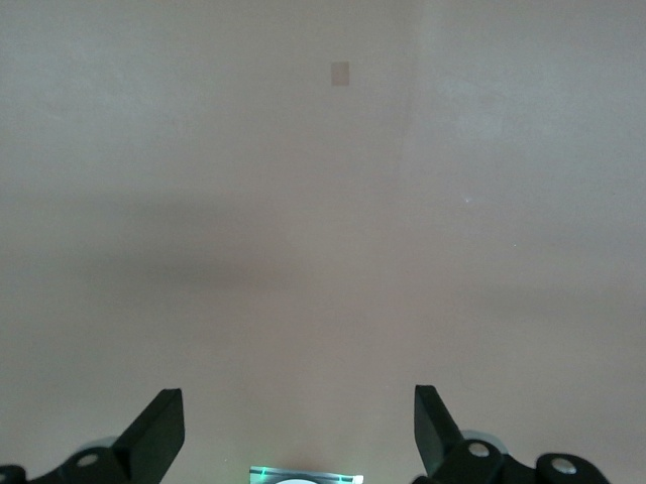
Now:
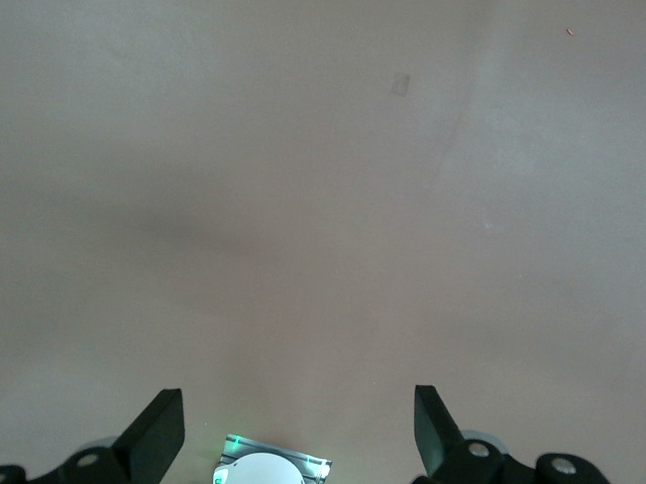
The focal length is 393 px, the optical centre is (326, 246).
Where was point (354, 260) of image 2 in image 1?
[337, 264]
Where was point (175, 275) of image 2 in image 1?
[161, 316]
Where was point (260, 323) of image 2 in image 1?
[257, 347]
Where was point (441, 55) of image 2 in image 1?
[376, 34]
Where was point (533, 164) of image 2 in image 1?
[500, 125]
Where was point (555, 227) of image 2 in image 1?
[540, 186]
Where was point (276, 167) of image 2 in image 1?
[235, 186]
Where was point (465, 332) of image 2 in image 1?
[471, 315]
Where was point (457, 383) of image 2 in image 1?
[475, 371]
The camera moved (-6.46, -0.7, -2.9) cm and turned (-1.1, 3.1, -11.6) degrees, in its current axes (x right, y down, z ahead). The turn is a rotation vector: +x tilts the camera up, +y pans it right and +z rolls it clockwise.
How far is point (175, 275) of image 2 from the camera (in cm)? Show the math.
In image 1: (161, 316)
Lens distortion: small
With the camera's turn undone = (161, 316) rotated by (1.1, -3.1, 11.6) degrees = (126, 272)
Parallax in x = 126 − 175 = -49 px
Pixels from centre = 126 − 326 = -200 px
Depth = (focal length × move right − pixels from centre × move ahead) / parallax = (393 × (-6.46) − (-200) × (-2.9)) / (-49) = (-2538.78 − 580) / (-49) = -3118.78 / (-49) = 63.6 cm
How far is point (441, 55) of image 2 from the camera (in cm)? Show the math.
In image 1: (376, 34)
Lens distortion: small
With the camera's turn undone = (376, 34) rotated by (1.1, -3.1, 11.6) degrees = (397, 38)
Parallax in x = 397 − 441 = -44 px
Pixels from centre = 397 − 326 = 71 px
Depth = (focal length × move right − pixels from centre × move ahead) / parallax = (393 × (-6.46) − 71 × (-2.9)) / (-44) = (-2538.78 − (-205.9)) / (-44) = -2332.88 / (-44) = 53.0 cm
